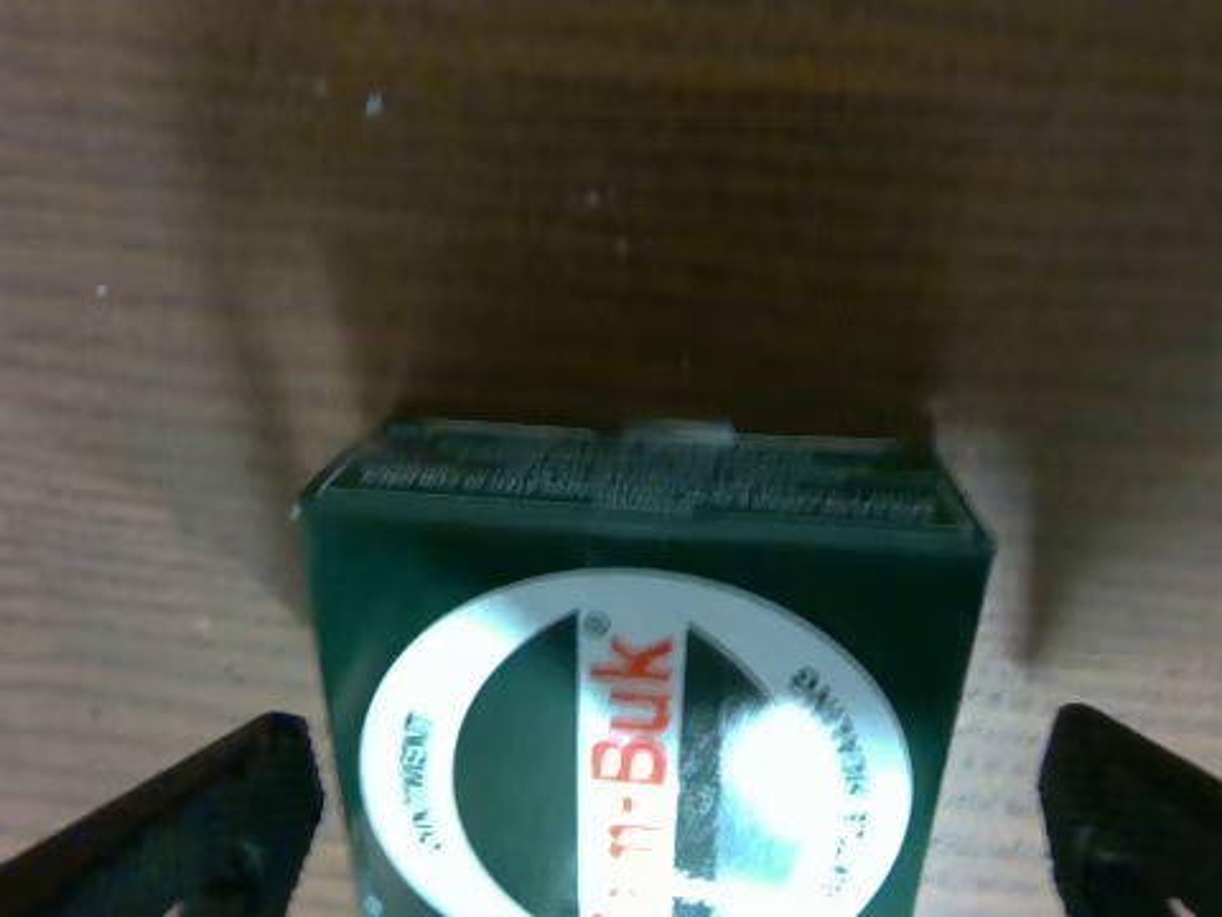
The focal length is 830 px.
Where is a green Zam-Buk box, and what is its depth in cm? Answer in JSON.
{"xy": [647, 615], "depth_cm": 7.4}
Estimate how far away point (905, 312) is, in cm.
8.6
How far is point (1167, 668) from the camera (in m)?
0.103
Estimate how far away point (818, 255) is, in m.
0.084
